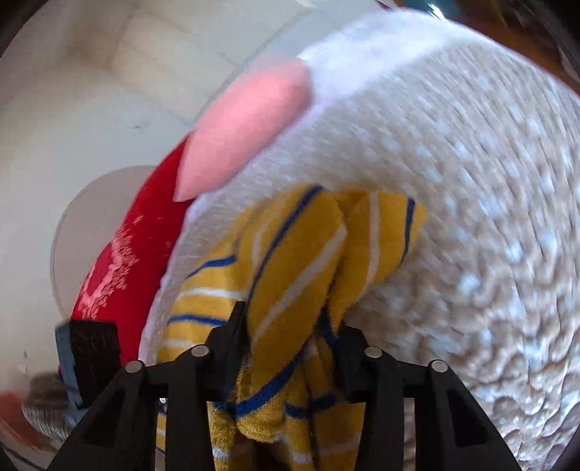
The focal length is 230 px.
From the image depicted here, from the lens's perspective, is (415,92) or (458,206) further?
(415,92)

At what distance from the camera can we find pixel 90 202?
3.782 ft

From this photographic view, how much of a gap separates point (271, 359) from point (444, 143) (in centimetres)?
19.8

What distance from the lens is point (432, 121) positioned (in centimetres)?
16.9

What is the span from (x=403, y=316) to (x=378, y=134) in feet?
0.631

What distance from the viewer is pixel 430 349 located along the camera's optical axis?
0.095m

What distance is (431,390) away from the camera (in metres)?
0.052

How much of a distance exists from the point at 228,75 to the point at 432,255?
2153 millimetres

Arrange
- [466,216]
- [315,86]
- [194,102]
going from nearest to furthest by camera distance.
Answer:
1. [466,216]
2. [315,86]
3. [194,102]

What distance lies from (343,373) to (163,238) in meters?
0.726

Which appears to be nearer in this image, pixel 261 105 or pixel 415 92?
pixel 415 92

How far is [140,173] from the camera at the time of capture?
1537 millimetres

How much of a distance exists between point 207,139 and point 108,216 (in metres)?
1.374

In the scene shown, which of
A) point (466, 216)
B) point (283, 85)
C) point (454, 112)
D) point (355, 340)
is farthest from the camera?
point (283, 85)

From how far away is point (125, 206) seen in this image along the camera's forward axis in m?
1.376

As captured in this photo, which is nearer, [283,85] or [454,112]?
[454,112]

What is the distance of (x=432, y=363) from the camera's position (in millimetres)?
64

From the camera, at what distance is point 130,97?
5.108 ft

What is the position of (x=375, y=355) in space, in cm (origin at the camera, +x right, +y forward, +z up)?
(3.2, 7.1, -4.3)

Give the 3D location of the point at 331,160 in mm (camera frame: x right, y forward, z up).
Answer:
(51, 268, 92)

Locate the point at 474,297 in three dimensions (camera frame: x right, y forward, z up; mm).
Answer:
(100, 91, -32)

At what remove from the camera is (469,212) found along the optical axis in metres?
0.113

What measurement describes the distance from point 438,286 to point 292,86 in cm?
36.4
